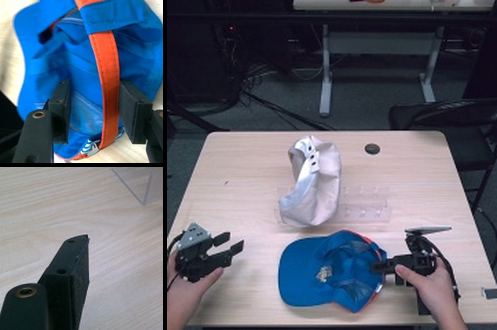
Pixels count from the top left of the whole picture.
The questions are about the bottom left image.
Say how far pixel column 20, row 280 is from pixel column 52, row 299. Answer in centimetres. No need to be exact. 10 cm
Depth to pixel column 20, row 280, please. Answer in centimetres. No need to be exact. 18 cm
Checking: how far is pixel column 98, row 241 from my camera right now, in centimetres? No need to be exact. 20 cm
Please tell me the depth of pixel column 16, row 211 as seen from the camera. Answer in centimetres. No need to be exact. 22 cm
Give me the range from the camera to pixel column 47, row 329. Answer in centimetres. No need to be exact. 6 cm
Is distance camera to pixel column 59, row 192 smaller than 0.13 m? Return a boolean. false
